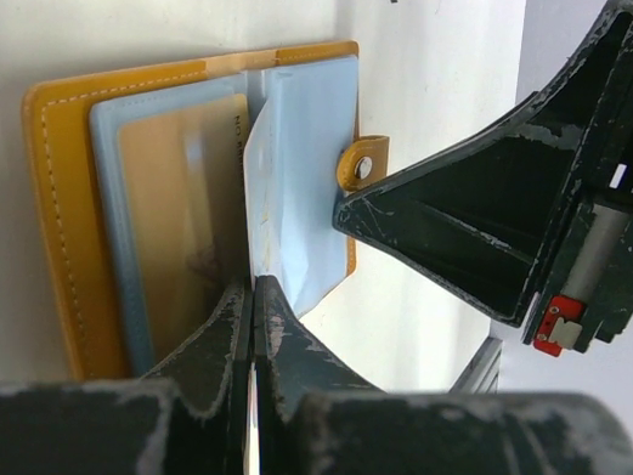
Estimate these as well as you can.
Compute the depth of pixel <105, 85> in camera coordinates. Tell me briefly. Roughly 0.105m.
farther from camera: pixel <602, 170> than pixel <456, 289>? No
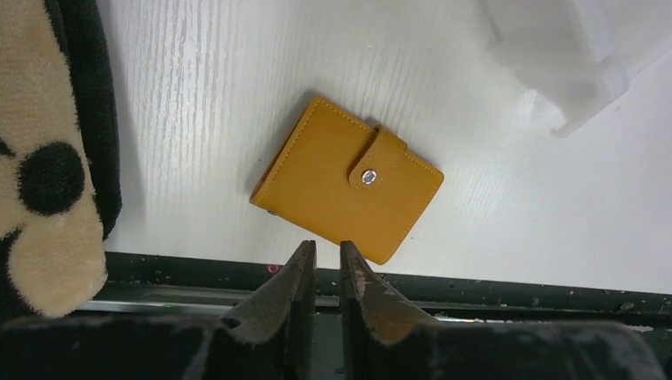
Compute the depth of pixel <199, 76> in camera coordinates. Tell me briefly. Roughly 0.208m.
farther from camera: pixel <66, 12> than pixel <333, 378>? No
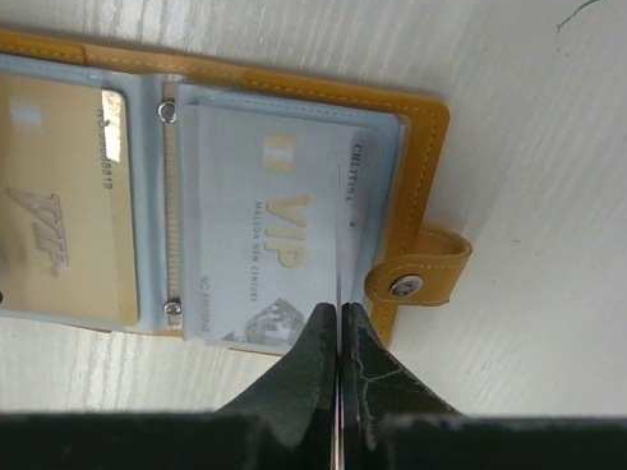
Compute the depth of pixel <164, 224> in camera coordinates. Tell me briefly. Roughly 0.176m.
farther from camera: pixel <517, 253> than pixel <248, 405>? Yes
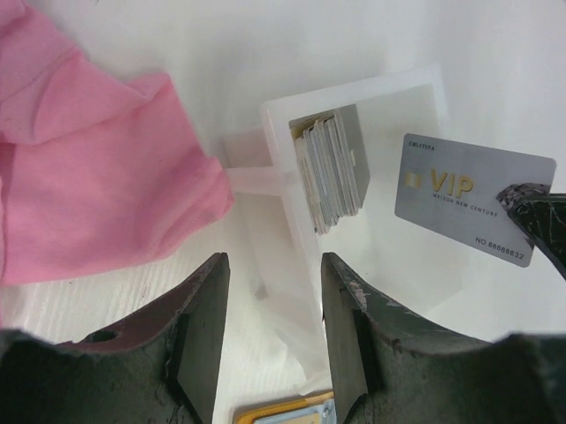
Compute the depth of pixel <239, 153> in camera coordinates. Tell me briefly. Roughly 0.227m.
farther from camera: pixel <12, 230> than pixel <179, 124>? No
